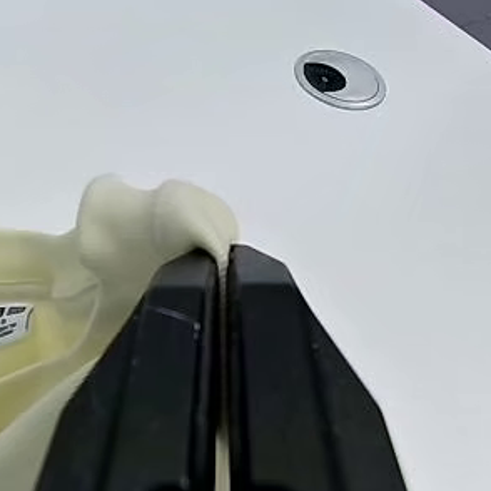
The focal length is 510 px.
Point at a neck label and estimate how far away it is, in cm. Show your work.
Position in the image: (7, 324)
Opposite edges: (7, 303), (7, 344)
Apparent size = 344 - 303 = 41 px
Actual size ≈ 1.4 cm
Depth = focal length · actual size / apparent size = 510 · 1.4 / 41 = 17.4 cm
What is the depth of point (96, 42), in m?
0.301
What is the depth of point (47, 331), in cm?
17.6
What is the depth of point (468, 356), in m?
0.212
